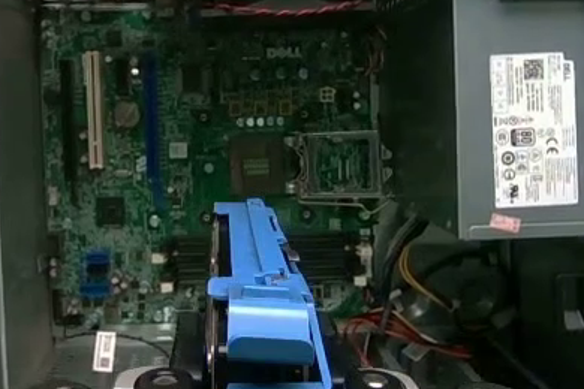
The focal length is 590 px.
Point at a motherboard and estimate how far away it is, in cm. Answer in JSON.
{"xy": [178, 112], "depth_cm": 43.9}
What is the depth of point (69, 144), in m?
0.44
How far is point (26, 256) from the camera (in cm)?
38.6
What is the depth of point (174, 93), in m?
0.44
